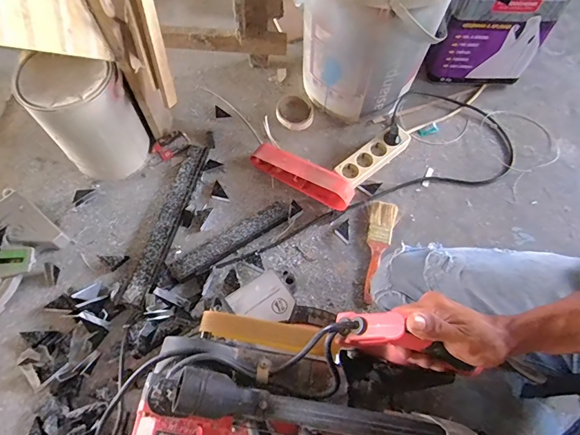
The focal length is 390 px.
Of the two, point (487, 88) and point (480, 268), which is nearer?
point (480, 268)

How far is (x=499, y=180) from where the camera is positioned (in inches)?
34.49

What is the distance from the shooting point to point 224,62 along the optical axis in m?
1.004

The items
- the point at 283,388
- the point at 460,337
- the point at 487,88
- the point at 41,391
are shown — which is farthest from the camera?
the point at 487,88

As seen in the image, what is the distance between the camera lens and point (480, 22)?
830 millimetres

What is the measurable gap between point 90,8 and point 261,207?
0.455 meters

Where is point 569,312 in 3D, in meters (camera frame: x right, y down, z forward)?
(0.280, 0.095, 0.392)

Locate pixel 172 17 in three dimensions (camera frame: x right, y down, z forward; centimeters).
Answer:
(-31.8, -54.2, 106.1)

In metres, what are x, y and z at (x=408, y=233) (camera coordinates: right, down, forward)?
(0.248, 0.033, 0.820)

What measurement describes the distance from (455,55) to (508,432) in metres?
0.781

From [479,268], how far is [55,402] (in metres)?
0.720

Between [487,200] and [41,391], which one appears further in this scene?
[487,200]

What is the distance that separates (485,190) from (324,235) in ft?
1.229

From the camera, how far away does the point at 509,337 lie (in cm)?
39.7

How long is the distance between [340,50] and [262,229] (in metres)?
0.389

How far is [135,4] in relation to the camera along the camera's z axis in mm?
613

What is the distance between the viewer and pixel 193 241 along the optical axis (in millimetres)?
808

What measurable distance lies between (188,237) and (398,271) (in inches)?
16.95

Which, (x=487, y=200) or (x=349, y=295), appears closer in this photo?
(x=349, y=295)

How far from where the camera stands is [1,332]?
2.370ft

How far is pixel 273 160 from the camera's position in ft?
2.730

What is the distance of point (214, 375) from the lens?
40.2 cm

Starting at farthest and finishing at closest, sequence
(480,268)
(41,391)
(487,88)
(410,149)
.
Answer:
(487,88) > (410,149) > (41,391) > (480,268)
